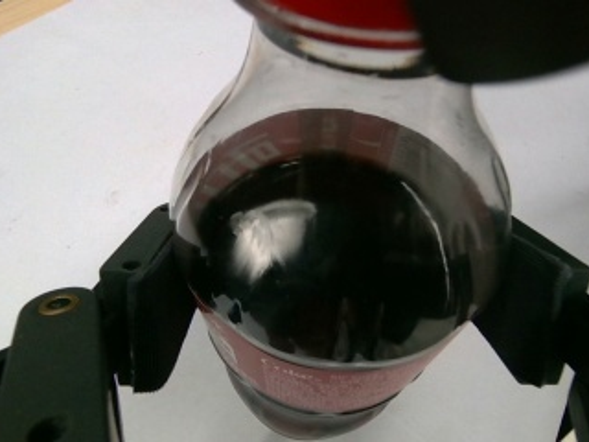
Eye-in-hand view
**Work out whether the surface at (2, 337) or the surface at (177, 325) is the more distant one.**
Comparing how far the surface at (2, 337) and the surface at (177, 325) are from the camera, the farther is the surface at (2, 337).

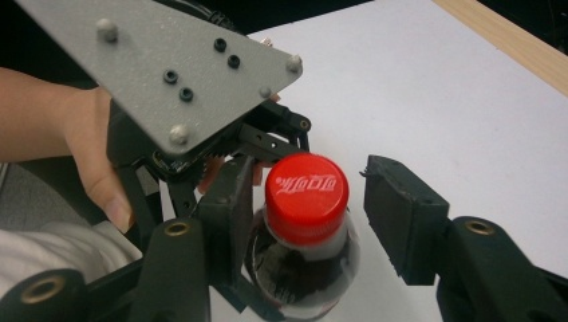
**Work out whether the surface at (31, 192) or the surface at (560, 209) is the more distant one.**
Comparing how far the surface at (31, 192) and the surface at (560, 209) are from the camera, the farther is the surface at (31, 192).

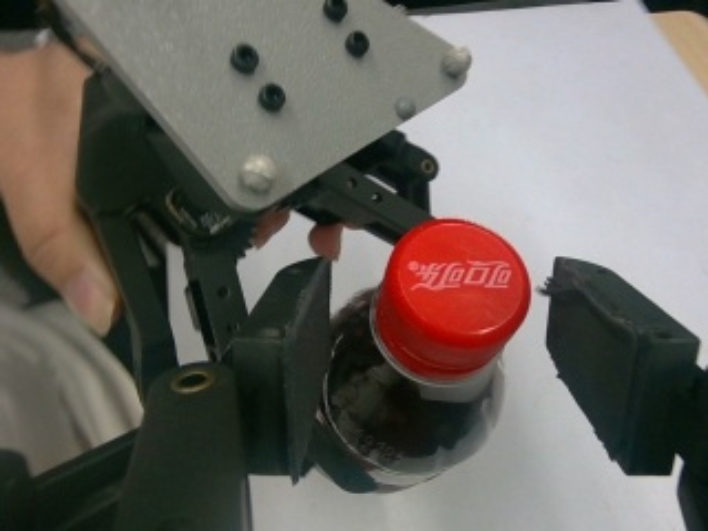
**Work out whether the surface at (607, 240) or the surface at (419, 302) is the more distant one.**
Comparing how far the surface at (607, 240) and the surface at (419, 302) are from the camera, the farther is the surface at (607, 240).

